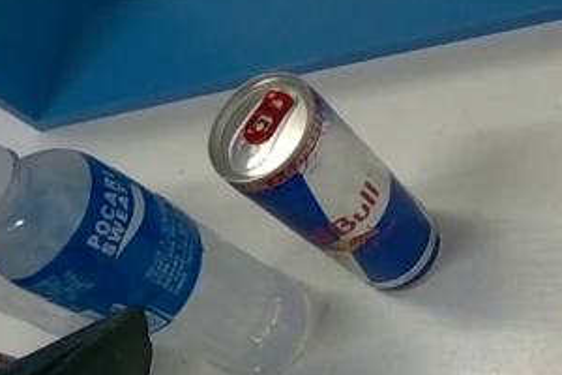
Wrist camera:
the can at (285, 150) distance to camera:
29.2 centimetres.
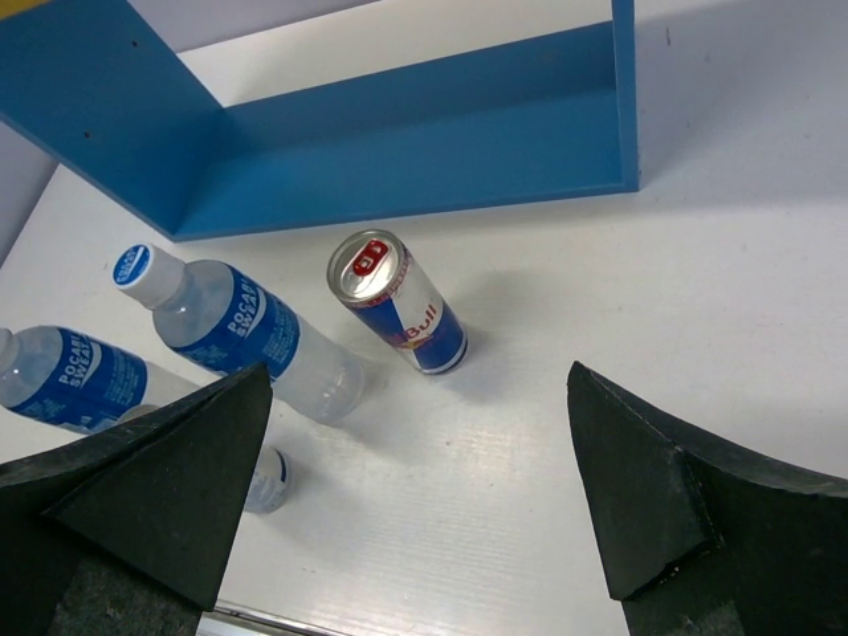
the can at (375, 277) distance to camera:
30.9 centimetres.
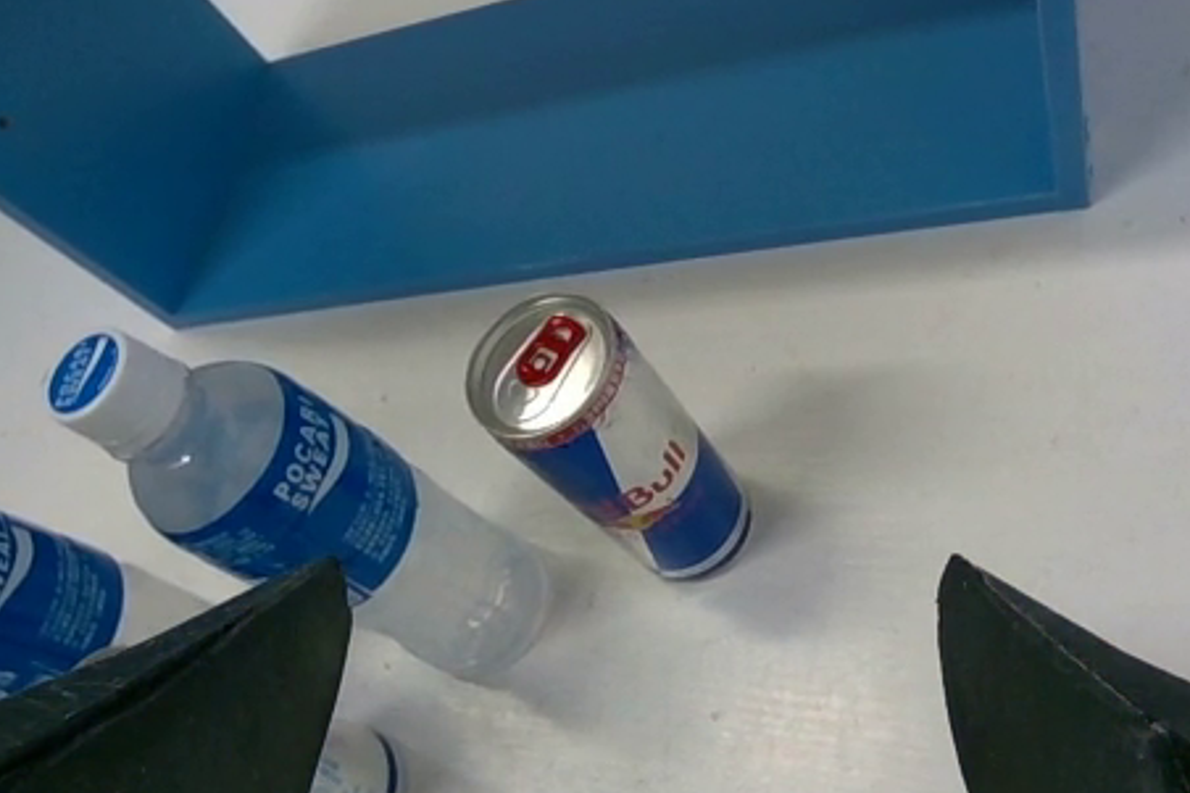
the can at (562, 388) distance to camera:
31.1 centimetres.
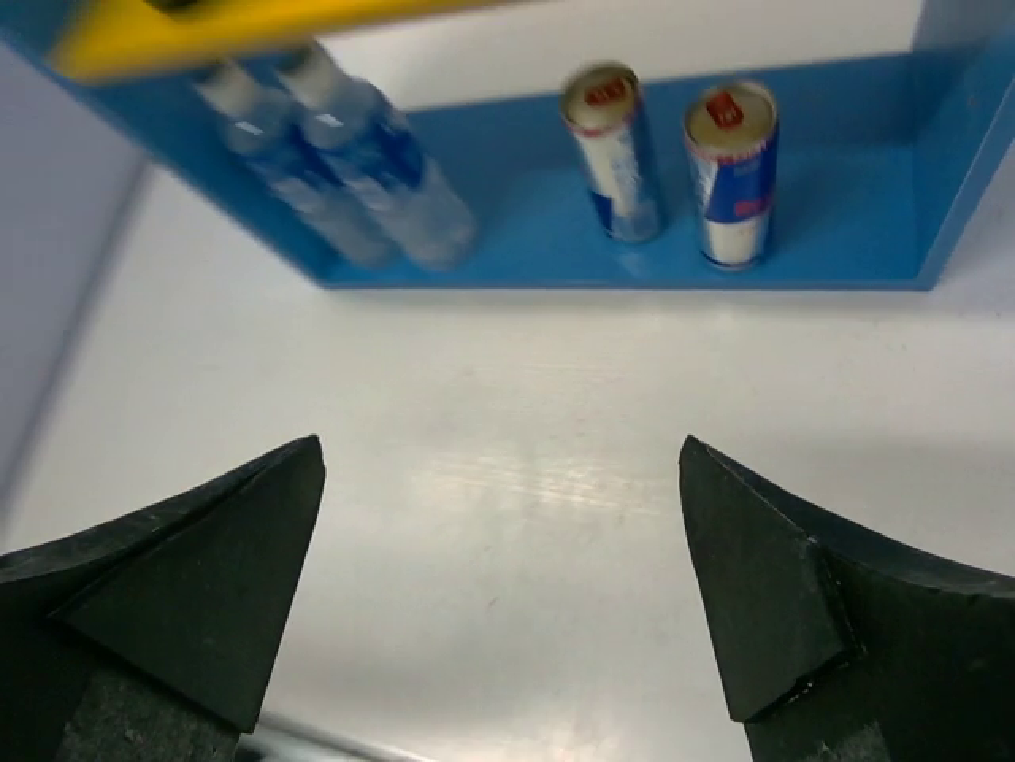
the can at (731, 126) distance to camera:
34.4 centimetres.
